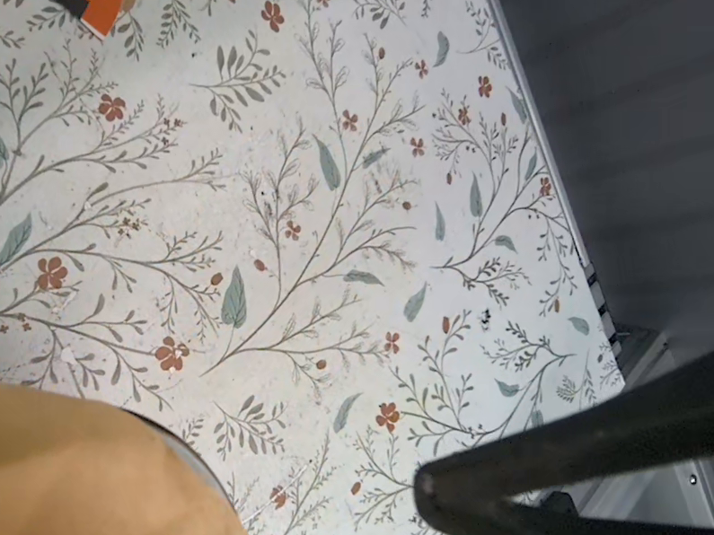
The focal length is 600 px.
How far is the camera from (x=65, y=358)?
27.2 cm

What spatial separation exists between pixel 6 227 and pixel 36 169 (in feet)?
0.105

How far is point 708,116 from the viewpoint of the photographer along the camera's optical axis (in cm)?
56.9

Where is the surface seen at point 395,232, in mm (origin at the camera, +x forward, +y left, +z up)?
(440, -21, 20)

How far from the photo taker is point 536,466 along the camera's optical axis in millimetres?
121

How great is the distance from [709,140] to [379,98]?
286 mm

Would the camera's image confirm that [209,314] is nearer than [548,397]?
Yes

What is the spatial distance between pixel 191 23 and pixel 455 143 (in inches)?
8.71

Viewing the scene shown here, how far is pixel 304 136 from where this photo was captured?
39.6 cm

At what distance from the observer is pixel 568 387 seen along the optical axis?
55.3 cm

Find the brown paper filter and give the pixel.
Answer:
[84, 524]

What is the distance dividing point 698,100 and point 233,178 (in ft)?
1.290

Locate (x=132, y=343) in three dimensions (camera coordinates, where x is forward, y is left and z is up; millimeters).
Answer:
(297, 117, -37)

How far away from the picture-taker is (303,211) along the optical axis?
387 millimetres

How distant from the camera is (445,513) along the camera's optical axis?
134mm

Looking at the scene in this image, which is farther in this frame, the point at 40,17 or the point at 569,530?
the point at 40,17

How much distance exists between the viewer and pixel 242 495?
33.1 centimetres

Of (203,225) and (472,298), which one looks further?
(472,298)
